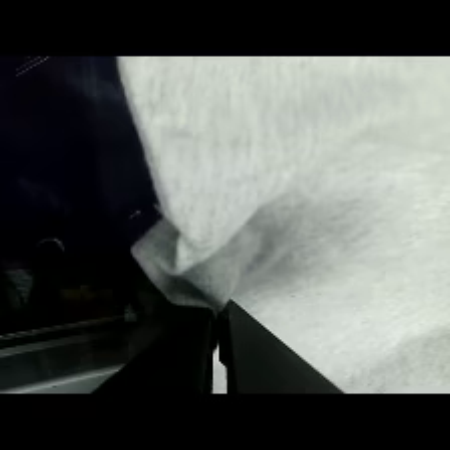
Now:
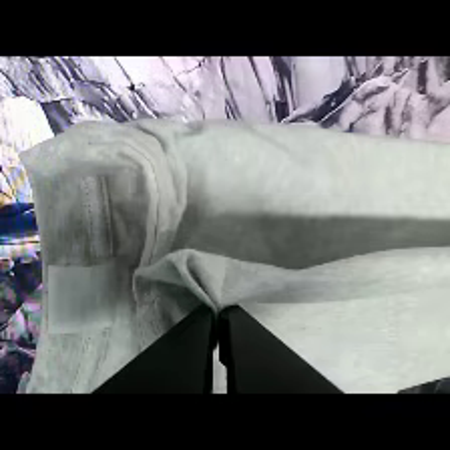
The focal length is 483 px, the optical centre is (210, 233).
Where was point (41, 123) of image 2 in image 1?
out of view
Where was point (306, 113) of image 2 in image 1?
out of view
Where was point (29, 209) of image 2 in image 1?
out of view
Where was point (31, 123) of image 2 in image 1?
out of view
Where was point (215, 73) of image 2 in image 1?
out of view
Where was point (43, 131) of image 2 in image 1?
out of view
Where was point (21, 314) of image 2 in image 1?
out of view
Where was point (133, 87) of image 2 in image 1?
out of view
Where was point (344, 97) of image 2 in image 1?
out of view
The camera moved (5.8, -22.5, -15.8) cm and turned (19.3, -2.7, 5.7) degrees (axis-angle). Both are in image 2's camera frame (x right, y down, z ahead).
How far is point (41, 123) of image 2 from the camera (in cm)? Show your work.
In image 1: out of view, so can't triangulate
Depth ~ 21.3 cm
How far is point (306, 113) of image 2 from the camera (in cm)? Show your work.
In image 1: out of view, so can't triangulate
Depth ~ 27.7 cm
